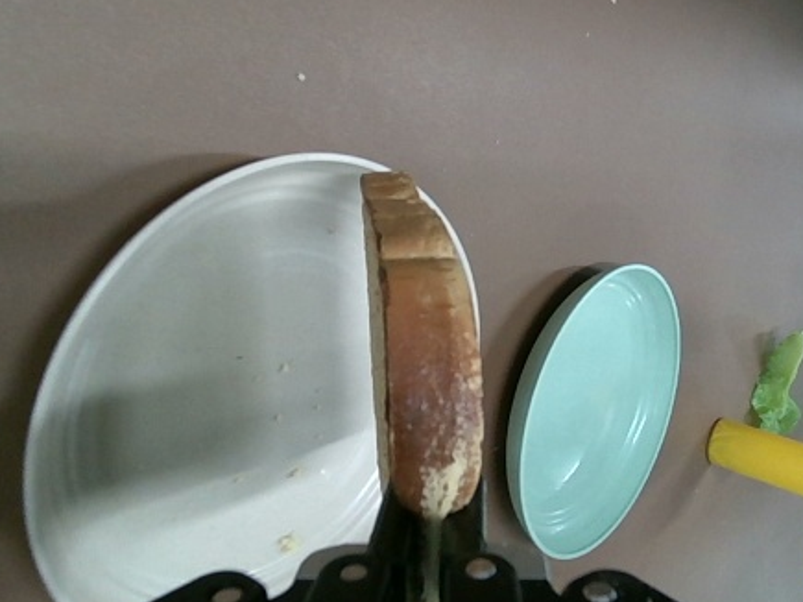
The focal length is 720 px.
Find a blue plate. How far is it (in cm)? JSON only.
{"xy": [593, 403], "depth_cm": 51.4}
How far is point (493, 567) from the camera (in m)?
0.119
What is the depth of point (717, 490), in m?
0.787
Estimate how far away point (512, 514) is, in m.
0.459
